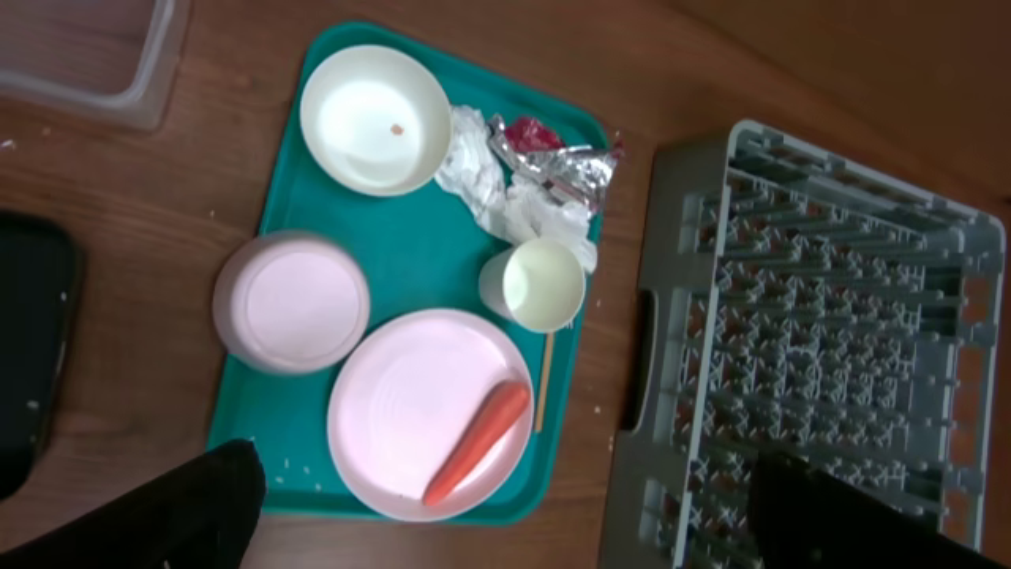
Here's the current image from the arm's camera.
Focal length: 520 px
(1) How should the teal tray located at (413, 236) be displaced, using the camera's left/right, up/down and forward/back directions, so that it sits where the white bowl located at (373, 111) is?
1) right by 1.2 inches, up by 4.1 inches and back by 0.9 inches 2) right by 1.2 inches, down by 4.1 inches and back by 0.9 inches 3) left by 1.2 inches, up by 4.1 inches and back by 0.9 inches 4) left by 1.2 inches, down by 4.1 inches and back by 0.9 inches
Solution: 3)
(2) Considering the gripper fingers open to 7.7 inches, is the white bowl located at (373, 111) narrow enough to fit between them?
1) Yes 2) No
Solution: 1)
